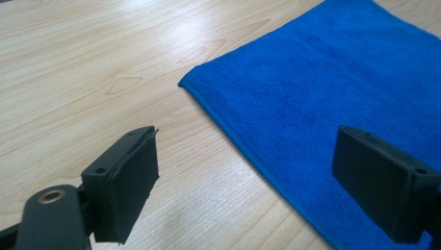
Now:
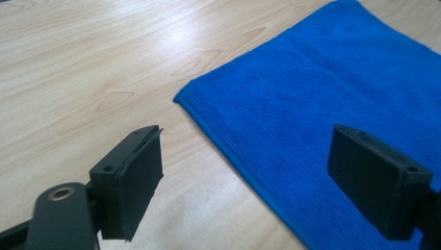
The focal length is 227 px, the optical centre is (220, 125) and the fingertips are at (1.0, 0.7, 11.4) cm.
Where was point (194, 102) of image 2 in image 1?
[197, 85]
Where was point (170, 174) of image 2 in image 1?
[174, 152]
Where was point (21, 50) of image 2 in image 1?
[39, 40]
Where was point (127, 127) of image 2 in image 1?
[134, 109]
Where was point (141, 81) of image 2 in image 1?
[149, 68]
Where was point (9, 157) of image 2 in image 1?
[27, 134]
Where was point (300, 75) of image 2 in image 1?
[303, 63]
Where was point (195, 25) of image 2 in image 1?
[201, 17]
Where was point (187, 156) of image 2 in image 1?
[191, 136]
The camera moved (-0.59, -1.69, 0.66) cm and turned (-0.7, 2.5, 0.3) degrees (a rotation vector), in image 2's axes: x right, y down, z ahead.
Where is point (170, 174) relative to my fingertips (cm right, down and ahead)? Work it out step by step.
Match in image 1: (174, 152)
Lens distortion: small
Corrected for the turn = (174, 152) rotated by (0.7, -2.5, -0.3) degrees = (164, 150)
Parallax in y = 150 - 174 = -24 px
Pixels from centre = 150 - 125 = 25 px
Depth = (focal length * move down - pixels from centre * move ahead) / parallax = (227 * (-1.69) - 25 * 0.66) / (-24) = (-383.63 - 16.5) / (-24) = -400.13 / (-24) = 16.7 cm
Right of the camera = (x - centre x) * depth / focal length = (170 - 220) * 16.7 / 227 = -3.7 cm
Down from the camera = (y - centre y) * depth / focal length = (174 - 125) * 16.7 / 227 = 3.6 cm
Offset = (right, down, depth) - fingertips = (-3.7, 3.6, 16.7) - (1.0, 0.7, 11.4) = (-4.7, 2.9, 5.3) cm
Between the fingers? no
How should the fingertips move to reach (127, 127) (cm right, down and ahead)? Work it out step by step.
Match in image 1: (134, 109)
Lens distortion: small
Corrected for the turn = (134, 109) rotated by (0.7, -2.5, -0.3) degrees = (122, 106)
Parallax in y = 106 - 127 = -21 px
Pixels from centre = 106 - 125 = -19 px
Depth = (focal length * move down - pixels from centre * move ahead) / parallax = (227 * (-1.69) - (-19) * 0.66) / (-21) = (-383.63 - (-12.54)) / (-21) = -371.09 / (-21) = 17.7 cm
Right of the camera = (x - centre x) * depth / focal length = (127 - 220) * 17.7 / 227 = -7.3 cm
Down from the camera = (y - centre y) * depth / focal length = (127 - 125) * 17.7 / 227 = 0.2 cm
Offset = (right, down, depth) - fingertips = (-7.3, 0.2, 17.7) - (1.0, 0.7, 11.4) = (-8.3, -0.5, 6.3) cm
Between the fingers? no
